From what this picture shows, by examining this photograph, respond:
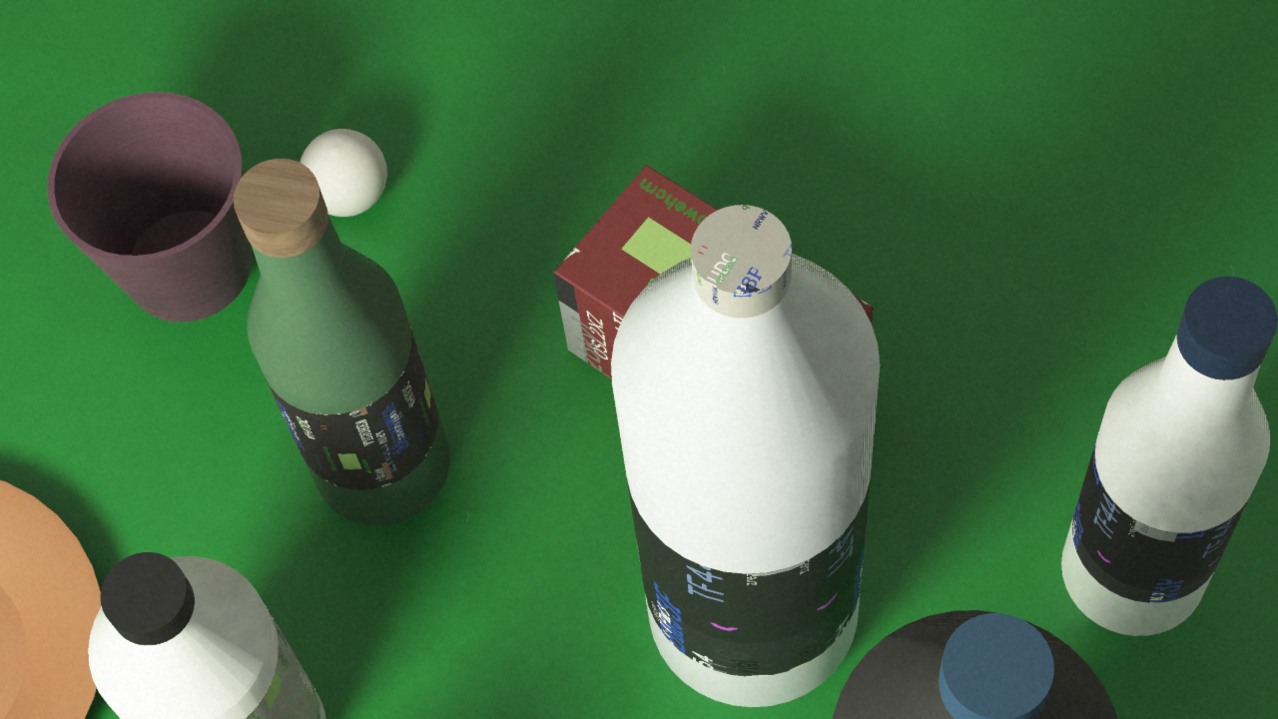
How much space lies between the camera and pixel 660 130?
106.4 cm

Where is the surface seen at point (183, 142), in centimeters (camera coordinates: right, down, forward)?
(-20.2, -9.6, 101.4)

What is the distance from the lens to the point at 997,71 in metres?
1.067

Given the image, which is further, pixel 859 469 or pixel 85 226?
pixel 85 226

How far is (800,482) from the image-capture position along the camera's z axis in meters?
0.736

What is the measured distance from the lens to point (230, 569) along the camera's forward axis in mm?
849

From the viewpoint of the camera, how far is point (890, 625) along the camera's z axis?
3.123 ft

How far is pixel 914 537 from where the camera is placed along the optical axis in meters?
0.968

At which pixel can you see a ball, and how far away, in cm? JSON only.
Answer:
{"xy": [346, 171], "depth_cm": 102.0}

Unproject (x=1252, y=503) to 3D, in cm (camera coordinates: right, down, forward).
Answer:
(25.9, 6.1, 96.6)

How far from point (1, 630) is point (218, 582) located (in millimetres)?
183

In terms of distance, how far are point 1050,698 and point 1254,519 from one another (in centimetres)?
35.2

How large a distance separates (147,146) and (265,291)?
20.7cm

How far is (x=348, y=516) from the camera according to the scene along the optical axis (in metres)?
0.982

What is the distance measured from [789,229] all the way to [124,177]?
0.299m

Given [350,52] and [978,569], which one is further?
[350,52]

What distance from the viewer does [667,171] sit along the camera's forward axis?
3.457ft

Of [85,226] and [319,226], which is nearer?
[319,226]
